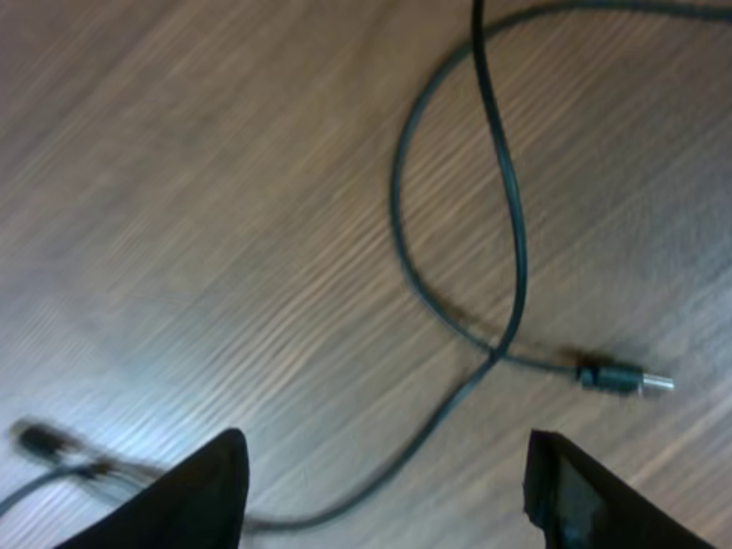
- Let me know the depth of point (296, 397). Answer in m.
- Depth: 0.205 meters.
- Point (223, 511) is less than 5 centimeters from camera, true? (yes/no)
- No.
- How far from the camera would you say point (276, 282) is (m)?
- The camera is 0.203 meters from point (276, 282).
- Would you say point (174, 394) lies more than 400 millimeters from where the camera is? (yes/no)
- No.
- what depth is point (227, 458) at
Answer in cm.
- Depth: 8.4 centimeters.
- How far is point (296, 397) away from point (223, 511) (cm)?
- It's about 12.3 centimeters.
